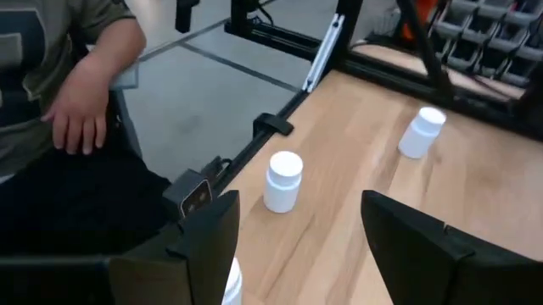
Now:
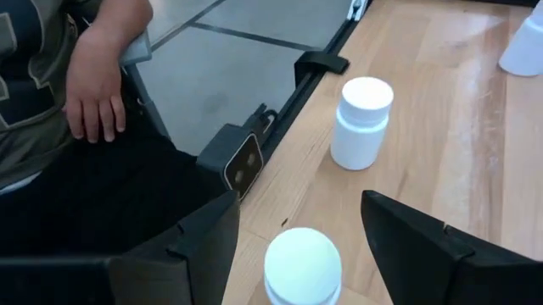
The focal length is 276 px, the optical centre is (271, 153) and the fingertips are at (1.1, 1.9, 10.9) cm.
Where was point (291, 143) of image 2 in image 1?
[237, 186]
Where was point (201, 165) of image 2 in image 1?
[165, 197]
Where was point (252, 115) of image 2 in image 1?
[209, 164]
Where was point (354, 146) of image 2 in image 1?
[277, 196]
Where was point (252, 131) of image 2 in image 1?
[206, 177]
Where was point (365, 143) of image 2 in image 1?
[285, 195]
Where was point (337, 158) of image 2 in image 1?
[266, 202]
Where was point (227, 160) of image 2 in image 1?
[184, 197]
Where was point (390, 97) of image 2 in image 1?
[300, 168]
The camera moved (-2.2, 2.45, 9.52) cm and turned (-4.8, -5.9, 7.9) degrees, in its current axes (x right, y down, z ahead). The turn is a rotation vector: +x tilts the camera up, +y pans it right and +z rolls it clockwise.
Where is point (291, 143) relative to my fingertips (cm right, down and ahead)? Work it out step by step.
Match in image 1: (237, 186)
Lens distortion: small
Corrected for the turn = (237, 186) rotated by (4.8, 5.9, -7.9) degrees = (269, 165)
Shift in x = 269 - 291 = -22 px
Pixels from centre = 269 - 271 = -2 px
Depth = (focal length * move right - pixels from centre * move ahead) / shift = (276 * (-2.2) - (-2) * 9.52) / (-22) = (-607.2 - (-19.04)) / (-22) = -588.16 / (-22) = 26.7 cm
Right of the camera = (x - centre x) * depth / focal length = (291 - 271) * 26.7 / 276 = 1.9 cm
Down from the camera = (y - centre y) * depth / focal length = (143 - 153) * 26.7 / 276 = -1.0 cm
From the fingertips = (right, down, depth) - fingertips = (1.9, -1.0, 26.7) - (1.1, 1.9, 10.9) = (0.8, -2.9, 15.8) cm
Between the fingers? no
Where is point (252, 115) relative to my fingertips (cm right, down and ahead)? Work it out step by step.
Match in image 1: (209, 164)
Lens distortion: small
Corrected for the turn = (209, 164) rotated by (4.8, 5.9, -7.9) degrees = (239, 147)
Shift in y = 147 - 115 = 32 px
Pixels from centre = 147 - 153 = -6 px
Depth = (focal length * move down - pixels from centre * move ahead) / shift = (276 * 2.45 - (-6) * 9.52) / 32 = (676.2 - (-57.12)) / 32 = 733.32 / 32 = 22.9 cm
Right of the camera = (x - centre x) * depth / focal length = (252 - 271) * 22.9 / 276 = -1.6 cm
Down from the camera = (y - centre y) * depth / focal length = (115 - 153) * 22.9 / 276 = -3.2 cm
From the fingertips = (right, down, depth) - fingertips = (-1.6, -3.2, 22.9) - (1.1, 1.9, 10.9) = (-2.7, -5.1, 12.0) cm
Between the fingers? no
